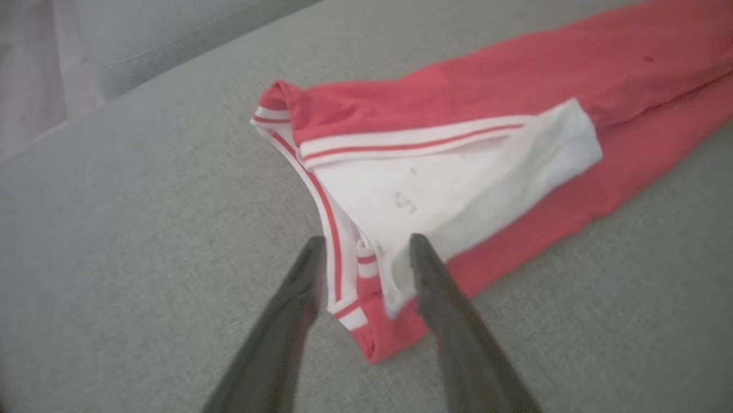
pixel (450, 90) ↔ pixel (75, 135) distance (cm) = 32.0
spatial distance pixel (626, 125) to pixel (539, 315) (cm) = 14.1
pixel (75, 135)/pixel (647, 233) closer to camera = pixel (647, 233)
pixel (539, 315) vs pixel (594, 64) farther = pixel (594, 64)
